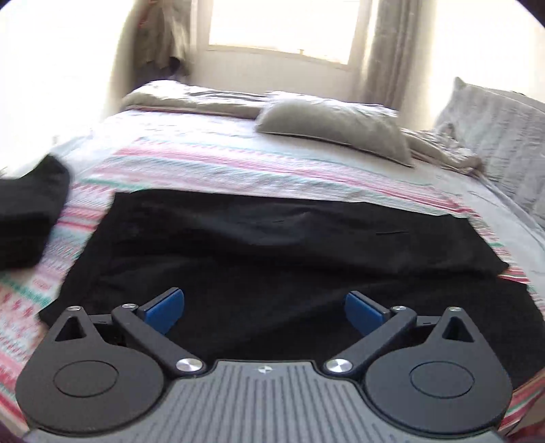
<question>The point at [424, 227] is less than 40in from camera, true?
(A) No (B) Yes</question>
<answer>B</answer>
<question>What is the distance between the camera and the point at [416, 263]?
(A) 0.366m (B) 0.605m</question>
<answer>A</answer>
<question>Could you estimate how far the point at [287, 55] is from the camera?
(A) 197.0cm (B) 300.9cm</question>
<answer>A</answer>
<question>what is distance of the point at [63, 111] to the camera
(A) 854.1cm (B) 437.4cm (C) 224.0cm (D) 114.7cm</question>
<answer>D</answer>
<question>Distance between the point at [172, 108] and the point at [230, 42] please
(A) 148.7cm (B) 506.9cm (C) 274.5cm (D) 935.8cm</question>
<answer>A</answer>
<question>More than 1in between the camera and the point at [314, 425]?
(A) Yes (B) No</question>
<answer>A</answer>
